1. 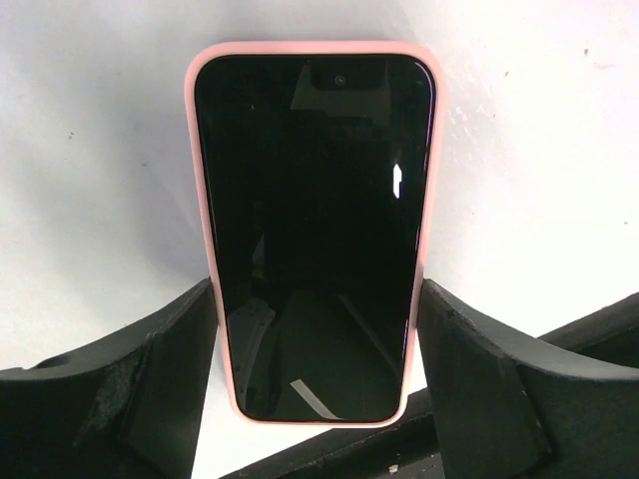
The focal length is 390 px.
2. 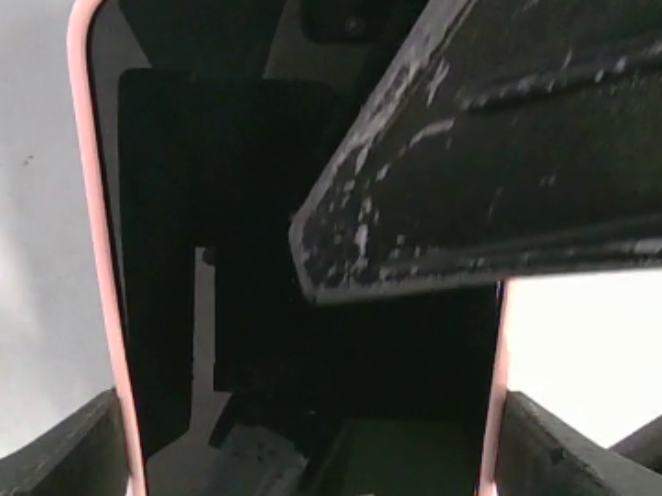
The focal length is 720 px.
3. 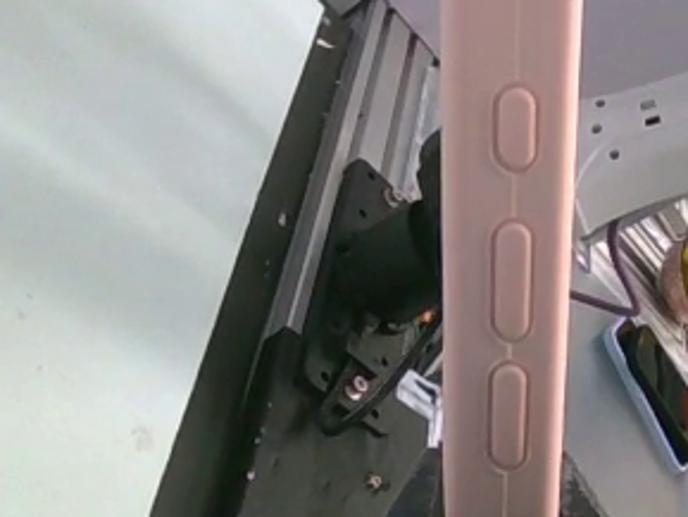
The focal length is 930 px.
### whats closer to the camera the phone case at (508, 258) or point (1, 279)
the phone case at (508, 258)

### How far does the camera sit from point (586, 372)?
30.8 inches

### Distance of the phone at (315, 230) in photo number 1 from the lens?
5.1 inches

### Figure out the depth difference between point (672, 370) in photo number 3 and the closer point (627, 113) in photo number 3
15.4 inches

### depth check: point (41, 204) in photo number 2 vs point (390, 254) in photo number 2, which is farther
point (41, 204) in photo number 2

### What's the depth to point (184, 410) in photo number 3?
18.1 inches

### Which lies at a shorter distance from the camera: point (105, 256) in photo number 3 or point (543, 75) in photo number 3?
point (543, 75) in photo number 3

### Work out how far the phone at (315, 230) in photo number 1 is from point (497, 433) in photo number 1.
3.0 inches

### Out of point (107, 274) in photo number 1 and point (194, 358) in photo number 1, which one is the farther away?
point (107, 274) in photo number 1

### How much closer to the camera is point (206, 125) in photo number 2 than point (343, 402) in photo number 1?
1.7 inches

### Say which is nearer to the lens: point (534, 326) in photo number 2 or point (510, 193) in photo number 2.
point (510, 193) in photo number 2

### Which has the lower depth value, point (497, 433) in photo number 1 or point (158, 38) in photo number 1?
point (497, 433) in photo number 1

